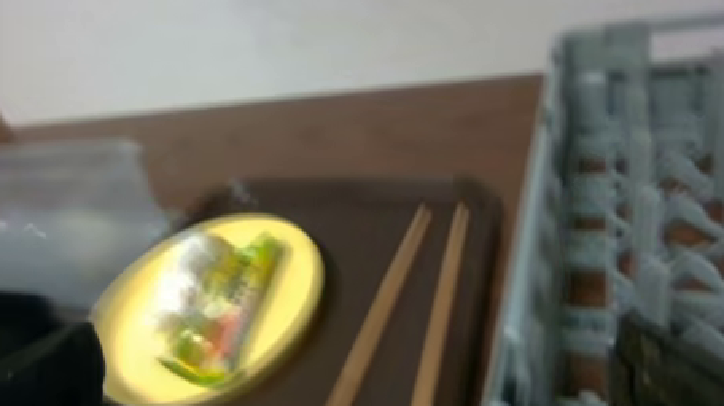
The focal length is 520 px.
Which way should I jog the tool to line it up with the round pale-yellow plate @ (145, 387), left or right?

left

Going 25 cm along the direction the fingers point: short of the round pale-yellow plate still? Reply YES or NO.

NO

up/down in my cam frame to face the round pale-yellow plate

down

